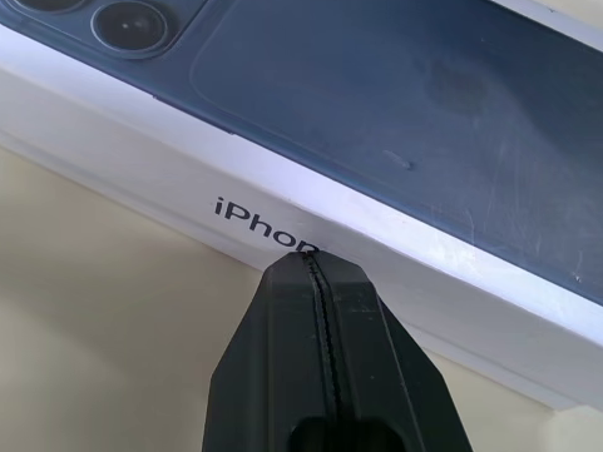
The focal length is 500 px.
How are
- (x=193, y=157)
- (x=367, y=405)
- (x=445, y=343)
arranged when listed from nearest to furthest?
(x=367, y=405) → (x=193, y=157) → (x=445, y=343)

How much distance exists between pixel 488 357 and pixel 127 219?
0.281 feet

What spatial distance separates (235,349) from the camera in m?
0.071

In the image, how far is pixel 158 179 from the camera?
92 mm

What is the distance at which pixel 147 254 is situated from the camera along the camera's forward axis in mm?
111

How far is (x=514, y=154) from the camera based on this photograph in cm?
10.4

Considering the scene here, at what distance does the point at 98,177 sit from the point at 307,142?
4.4 cm

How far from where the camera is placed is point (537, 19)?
0.129 metres

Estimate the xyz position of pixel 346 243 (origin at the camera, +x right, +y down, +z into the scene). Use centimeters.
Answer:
(0.8, 0.3, 8.8)

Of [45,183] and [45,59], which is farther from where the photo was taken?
[45,183]

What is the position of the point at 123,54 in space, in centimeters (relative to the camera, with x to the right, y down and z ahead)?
(-3.2, -3.1, 8.7)

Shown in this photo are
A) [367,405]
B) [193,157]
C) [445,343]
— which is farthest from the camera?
[445,343]

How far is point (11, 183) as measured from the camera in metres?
0.110

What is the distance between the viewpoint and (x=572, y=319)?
8.8 centimetres

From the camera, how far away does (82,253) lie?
107 mm

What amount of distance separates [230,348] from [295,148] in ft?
0.121

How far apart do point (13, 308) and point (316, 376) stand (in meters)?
0.071

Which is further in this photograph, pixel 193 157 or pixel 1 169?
pixel 1 169

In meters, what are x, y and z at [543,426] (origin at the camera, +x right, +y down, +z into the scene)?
(0.058, 0.049, 0.124)

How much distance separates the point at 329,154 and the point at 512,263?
0.123ft

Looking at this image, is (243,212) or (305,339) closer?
(305,339)

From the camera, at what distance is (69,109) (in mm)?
83
